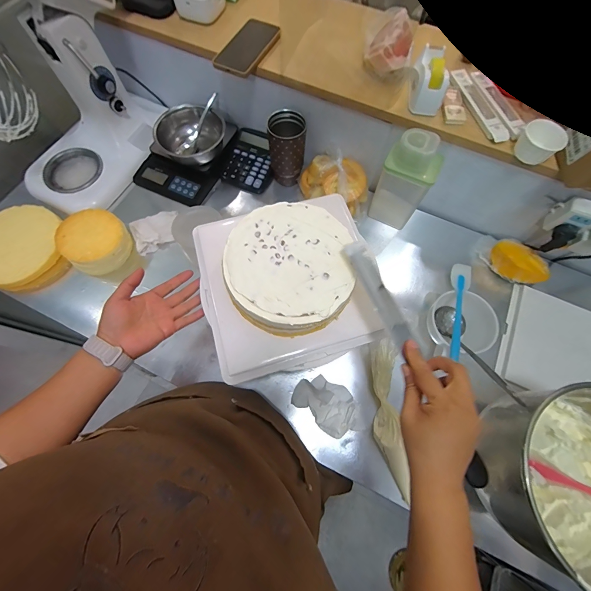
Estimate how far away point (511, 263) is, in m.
0.604
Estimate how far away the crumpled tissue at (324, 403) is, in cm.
51.6
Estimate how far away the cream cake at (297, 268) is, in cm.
43.4
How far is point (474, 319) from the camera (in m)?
0.525
